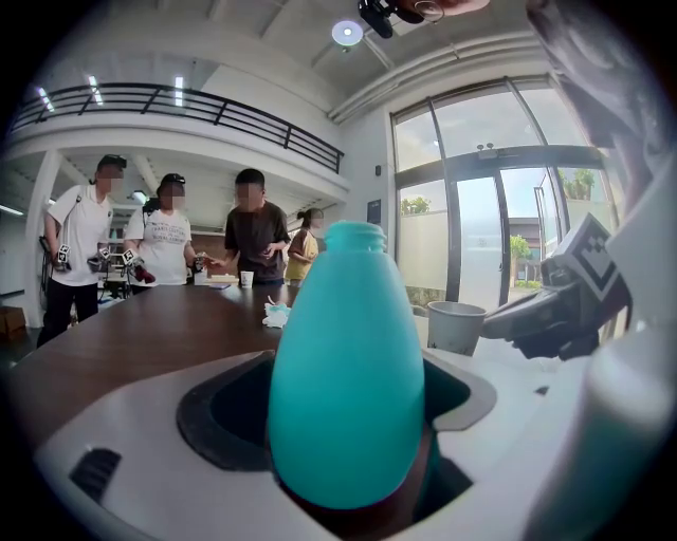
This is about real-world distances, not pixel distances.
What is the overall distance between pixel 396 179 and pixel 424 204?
74.6 cm

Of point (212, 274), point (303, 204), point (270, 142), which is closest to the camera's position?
point (270, 142)

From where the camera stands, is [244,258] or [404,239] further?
[404,239]

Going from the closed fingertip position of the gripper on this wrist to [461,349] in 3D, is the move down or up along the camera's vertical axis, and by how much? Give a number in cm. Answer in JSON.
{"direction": "down", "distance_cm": 3.4}

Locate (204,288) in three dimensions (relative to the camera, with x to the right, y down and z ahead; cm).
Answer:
(-64.7, 8.6, 62.3)

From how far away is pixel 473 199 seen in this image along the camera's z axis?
1793mm

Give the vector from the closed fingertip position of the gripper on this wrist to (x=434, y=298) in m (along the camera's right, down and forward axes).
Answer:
(1.456, 0.378, 2.164)

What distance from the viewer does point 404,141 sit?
99.62 inches

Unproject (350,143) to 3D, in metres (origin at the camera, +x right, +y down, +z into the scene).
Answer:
(0.228, -2.933, 3.071)

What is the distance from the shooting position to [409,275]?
8.453 feet

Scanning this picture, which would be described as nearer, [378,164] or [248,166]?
[248,166]

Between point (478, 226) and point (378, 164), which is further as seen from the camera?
point (378, 164)

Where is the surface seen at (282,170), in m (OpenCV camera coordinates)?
(-0.934, -1.631, 2.253)

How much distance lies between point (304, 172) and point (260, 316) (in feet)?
9.375

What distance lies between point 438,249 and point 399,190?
1290mm

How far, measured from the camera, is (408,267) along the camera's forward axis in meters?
2.583

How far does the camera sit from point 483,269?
1.737 metres

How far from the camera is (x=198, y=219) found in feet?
13.724

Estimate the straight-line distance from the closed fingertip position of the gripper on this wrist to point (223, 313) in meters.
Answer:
0.389

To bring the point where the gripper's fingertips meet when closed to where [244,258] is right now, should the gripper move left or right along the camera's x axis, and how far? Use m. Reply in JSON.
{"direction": "left", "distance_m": 0.657}

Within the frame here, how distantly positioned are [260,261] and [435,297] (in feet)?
7.933

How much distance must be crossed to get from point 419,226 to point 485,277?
1.274m

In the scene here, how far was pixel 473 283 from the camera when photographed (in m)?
1.830

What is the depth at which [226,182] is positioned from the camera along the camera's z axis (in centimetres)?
255.0

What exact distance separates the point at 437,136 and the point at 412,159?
2.019 ft

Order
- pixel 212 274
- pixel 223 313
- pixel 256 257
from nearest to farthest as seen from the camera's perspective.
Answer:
pixel 223 313, pixel 256 257, pixel 212 274

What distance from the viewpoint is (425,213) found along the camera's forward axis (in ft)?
7.753
